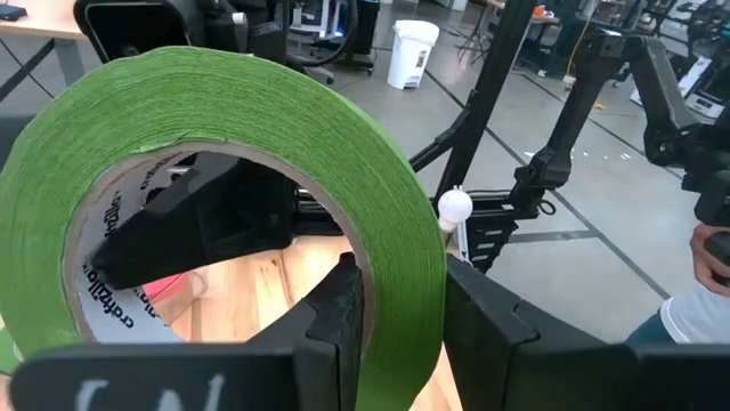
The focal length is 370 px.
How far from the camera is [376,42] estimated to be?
428.2 centimetres

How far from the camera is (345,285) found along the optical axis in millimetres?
82

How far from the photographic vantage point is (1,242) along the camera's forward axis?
92mm

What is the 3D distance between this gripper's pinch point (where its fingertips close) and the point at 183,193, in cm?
7.7

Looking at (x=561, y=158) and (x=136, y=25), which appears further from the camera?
(x=561, y=158)

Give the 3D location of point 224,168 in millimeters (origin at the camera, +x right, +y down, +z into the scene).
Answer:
(-54, -15, 138)

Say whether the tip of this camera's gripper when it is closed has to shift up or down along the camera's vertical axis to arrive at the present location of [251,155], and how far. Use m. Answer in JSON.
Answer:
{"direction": "up", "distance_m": 0.031}

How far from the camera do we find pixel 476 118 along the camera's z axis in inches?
25.25

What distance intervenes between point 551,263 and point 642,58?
1.770 meters

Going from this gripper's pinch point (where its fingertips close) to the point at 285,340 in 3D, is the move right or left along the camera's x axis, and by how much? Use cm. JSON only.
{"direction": "left", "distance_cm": 2.3}

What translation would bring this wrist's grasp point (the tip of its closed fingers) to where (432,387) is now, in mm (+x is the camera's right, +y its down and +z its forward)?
(80, 228, 400)

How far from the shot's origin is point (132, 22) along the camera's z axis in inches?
6.06

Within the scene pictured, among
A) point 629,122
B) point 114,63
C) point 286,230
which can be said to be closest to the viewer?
point 114,63

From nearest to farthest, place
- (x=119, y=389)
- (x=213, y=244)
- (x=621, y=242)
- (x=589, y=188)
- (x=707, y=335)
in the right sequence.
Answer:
1. (x=119, y=389)
2. (x=213, y=244)
3. (x=707, y=335)
4. (x=621, y=242)
5. (x=589, y=188)

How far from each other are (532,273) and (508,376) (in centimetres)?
219.1

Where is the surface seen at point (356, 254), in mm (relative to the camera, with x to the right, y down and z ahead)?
(-3, 11, 91)

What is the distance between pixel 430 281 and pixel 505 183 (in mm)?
2927

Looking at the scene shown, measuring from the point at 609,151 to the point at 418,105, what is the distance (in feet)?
6.584

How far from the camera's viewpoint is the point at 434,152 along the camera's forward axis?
2.178 feet

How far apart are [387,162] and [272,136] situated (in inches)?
1.06

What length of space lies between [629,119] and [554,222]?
3218mm

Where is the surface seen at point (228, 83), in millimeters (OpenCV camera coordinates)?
(-31, -28, 82)

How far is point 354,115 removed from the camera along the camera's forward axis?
0.083 m

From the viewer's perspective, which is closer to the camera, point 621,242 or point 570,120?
point 570,120

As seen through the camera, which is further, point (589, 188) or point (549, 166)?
point (589, 188)

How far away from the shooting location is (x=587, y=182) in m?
3.055

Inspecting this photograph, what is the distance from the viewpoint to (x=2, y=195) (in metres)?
0.089
